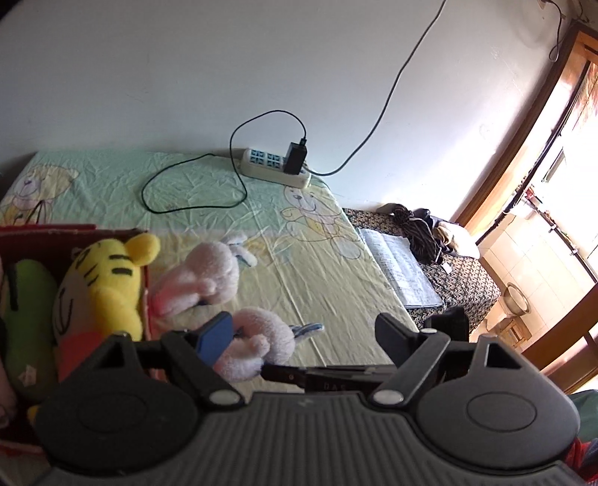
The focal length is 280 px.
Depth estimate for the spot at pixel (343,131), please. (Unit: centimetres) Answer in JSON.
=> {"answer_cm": 72.7}
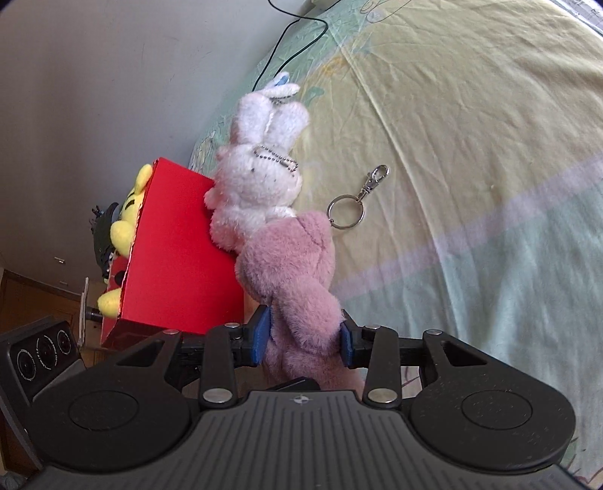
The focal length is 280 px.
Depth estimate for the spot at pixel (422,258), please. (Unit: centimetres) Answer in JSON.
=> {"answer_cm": 16.0}
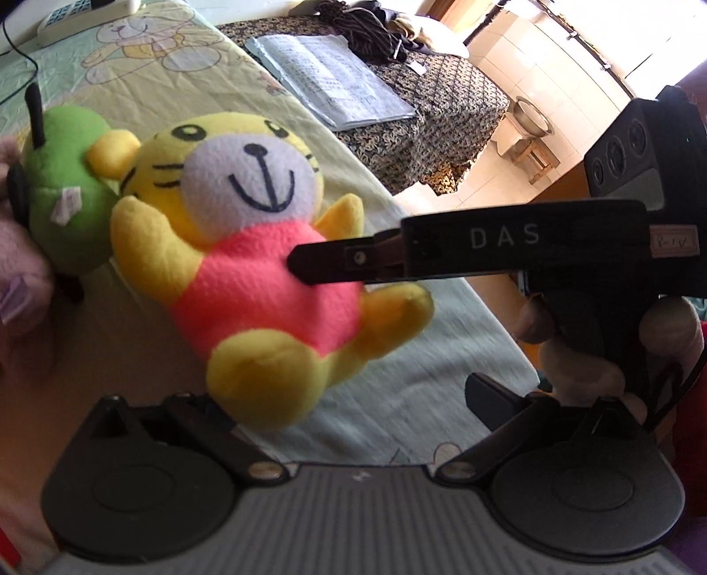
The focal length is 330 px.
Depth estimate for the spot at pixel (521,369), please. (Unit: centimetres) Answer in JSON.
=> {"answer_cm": 27.0}
